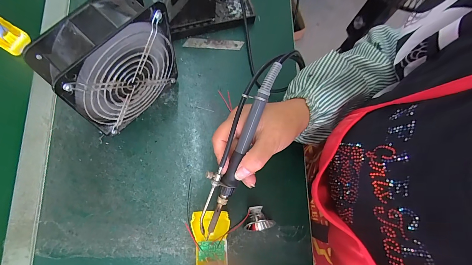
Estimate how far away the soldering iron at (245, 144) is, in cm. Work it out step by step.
Edge pixels: (296, 51), (199, 227)
True size parallel to the image plane ≈ 21.4 cm
Apparent size = √((296 − 199)² + (227 − 51)²) = 201 px
Focal length ≈ 230 px
Depth = focal length × true size / apparent size = 230 × 21.4 / 201 = 24.5 cm
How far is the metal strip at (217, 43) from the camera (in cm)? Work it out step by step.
Edge pixels: (184, 41), (243, 45)
True size parallel to the image plane ≈ 10.2 cm
Apparent size = √((243 − 184)² + (45 − 41)²) = 59 px
Depth = focal length × true size / apparent size = 230 × 10.2 / 59 = 39.8 cm
